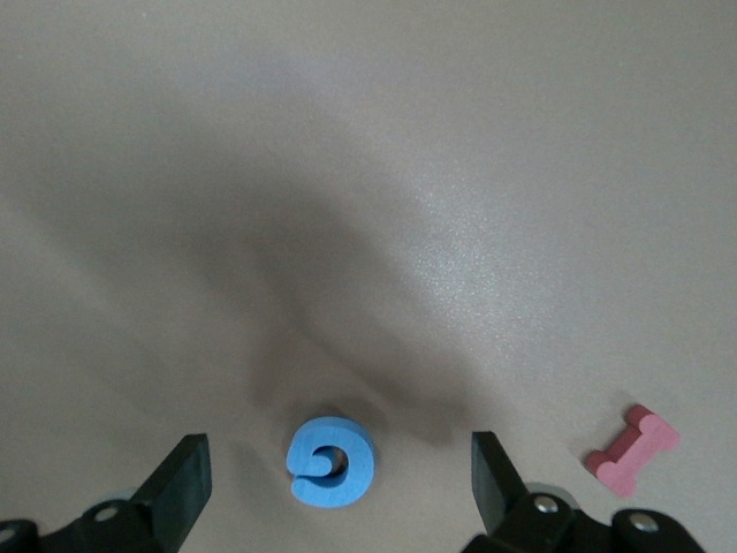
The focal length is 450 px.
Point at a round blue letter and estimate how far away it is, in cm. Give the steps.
Location: (331, 462)
Opposite edges: (330, 417), (330, 507)
Size in pixels = 507 - 417 = 90 px
Actual size ≈ 3.2 cm
Distance from the camera = focal length × actual size / size in pixels = 450 × 3.2 / 90 = 16.0 cm
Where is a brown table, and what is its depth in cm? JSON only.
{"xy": [346, 173], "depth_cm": 15.3}
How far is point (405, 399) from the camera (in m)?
0.16
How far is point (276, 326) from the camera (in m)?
0.16
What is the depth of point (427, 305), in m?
0.16
